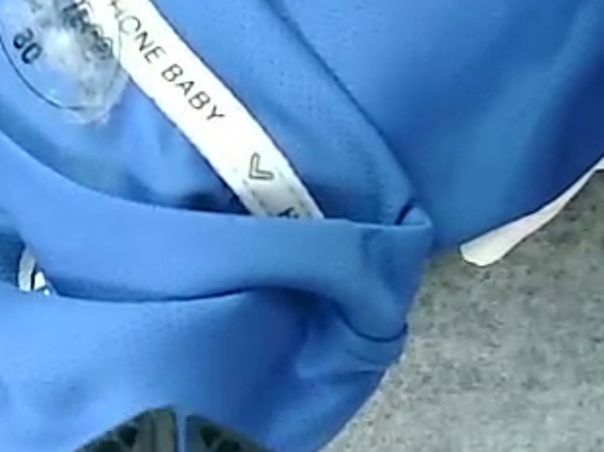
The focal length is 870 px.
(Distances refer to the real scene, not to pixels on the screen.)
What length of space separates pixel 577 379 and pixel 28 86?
145 millimetres

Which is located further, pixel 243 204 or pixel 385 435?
pixel 385 435

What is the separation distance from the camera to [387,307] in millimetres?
148

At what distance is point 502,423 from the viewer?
0.712ft

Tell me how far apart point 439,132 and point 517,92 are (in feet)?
0.045

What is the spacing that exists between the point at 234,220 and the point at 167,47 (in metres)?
0.032

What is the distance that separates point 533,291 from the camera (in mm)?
214

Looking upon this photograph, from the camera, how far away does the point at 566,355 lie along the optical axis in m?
0.215

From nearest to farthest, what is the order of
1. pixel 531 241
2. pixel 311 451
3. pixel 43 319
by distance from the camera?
pixel 43 319
pixel 311 451
pixel 531 241

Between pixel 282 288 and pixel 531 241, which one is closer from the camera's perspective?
pixel 282 288

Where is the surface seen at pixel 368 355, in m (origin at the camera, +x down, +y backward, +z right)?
(0.022, -0.150, 0.011)

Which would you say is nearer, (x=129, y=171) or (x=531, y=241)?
(x=129, y=171)

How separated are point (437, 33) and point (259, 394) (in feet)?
0.215

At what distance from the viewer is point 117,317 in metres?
0.132

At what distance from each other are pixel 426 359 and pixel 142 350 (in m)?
0.102

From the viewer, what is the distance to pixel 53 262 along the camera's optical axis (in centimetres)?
14.0

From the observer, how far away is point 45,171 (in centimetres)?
13.9

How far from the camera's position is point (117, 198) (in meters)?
0.136

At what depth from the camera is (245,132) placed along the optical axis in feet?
0.473

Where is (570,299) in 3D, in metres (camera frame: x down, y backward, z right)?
(0.018, -0.214, 0.063)

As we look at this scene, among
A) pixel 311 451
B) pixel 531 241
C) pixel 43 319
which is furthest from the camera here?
pixel 531 241

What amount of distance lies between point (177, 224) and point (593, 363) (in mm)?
124

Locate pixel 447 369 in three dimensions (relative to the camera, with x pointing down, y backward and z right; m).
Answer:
(0.035, -0.217, 0.036)
